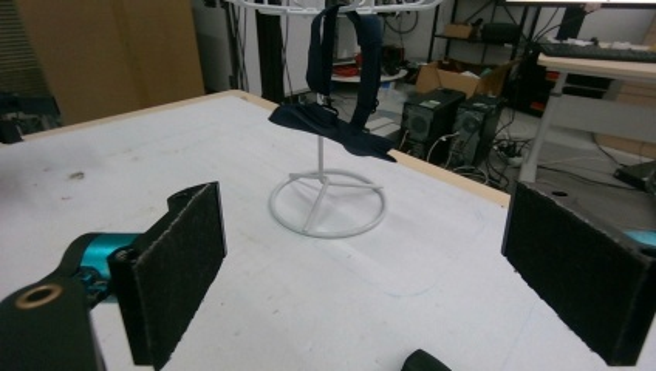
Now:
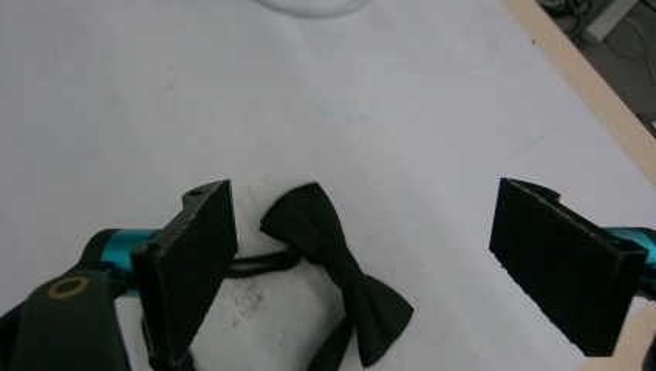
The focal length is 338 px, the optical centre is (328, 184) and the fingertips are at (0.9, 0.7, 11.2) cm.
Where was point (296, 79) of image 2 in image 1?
[363, 278]
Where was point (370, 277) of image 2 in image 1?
out of view
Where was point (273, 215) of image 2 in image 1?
out of view
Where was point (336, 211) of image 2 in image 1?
[448, 366]
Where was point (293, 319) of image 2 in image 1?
out of view
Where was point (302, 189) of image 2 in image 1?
[412, 356]
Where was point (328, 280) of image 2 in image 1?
out of view
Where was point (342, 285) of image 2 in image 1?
out of view
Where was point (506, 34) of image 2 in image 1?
[482, 207]
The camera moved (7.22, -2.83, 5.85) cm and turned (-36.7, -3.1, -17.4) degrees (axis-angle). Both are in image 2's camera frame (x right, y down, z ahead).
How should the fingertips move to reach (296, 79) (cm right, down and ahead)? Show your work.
In image 1: (363, 278)
Lens distortion: small
Without the rotation = (363, 278) rotated by (36.7, 3.1, 17.4) degrees = (387, 66)
Shift in x = 387 - 296 = 91 px
Pixels from centre = 387 - 328 = 59 px
Depth = (focal length × move right - pixels from centre × move ahead) / shift = (338 × 7.22 - 59 × 5.85) / 91 = (2440.36 - 345.15) / 91 = 2095.21 / 91 = 23.0 cm
Right of the camera = (x - centre x) × depth / focal length = (296 - 328) × 23.0 / 338 = -2.2 cm
Down from the camera = (y - centre y) × depth / focal length = (79 - 184) × 23.0 / 338 = -7.1 cm
Offset = (right, down, depth) - fingertips = (-2.2, -7.1, 23.0) - (0.9, 0.7, 11.2) = (-3.1, -7.8, 11.8) cm
Between the fingers? no
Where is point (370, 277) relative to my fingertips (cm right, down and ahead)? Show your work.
In image 1: out of view, so can't triangulate
Estimated depth ≈ 18.1 cm
Right of the camera = (x - centre x) × depth / focal length = (370 - 328) × 18.1 / 338 = 2.2 cm
Down from the camera = (y - centre y) × depth / focal length = (277 - 184) × 18.1 / 338 = 5.0 cm
Offset = (right, down, depth) - fingertips = (2.2, 5.0, 18.1) - (0.9, 0.7, 11.2) = (1.3, 4.3, 6.9) cm
Between the fingers? no
